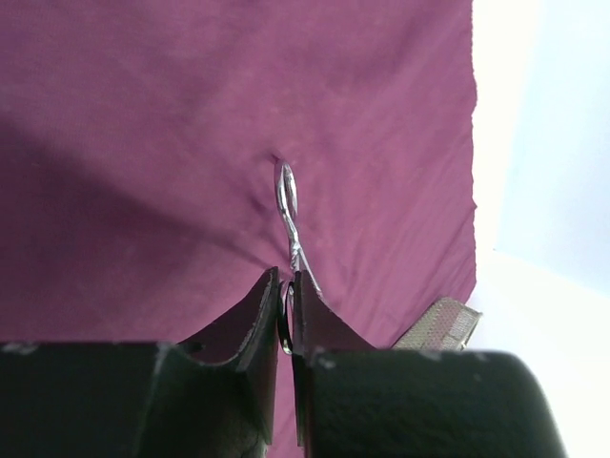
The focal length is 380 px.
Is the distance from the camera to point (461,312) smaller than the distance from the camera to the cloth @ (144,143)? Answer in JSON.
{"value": false}
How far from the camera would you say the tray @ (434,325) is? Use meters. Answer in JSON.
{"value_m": 0.537}
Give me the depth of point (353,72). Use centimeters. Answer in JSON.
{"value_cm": 17.6}
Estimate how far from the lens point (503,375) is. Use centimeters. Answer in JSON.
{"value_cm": 3.1}
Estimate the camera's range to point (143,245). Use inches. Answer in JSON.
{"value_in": 5.0}
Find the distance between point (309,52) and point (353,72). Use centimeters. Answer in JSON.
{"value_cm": 3.5}
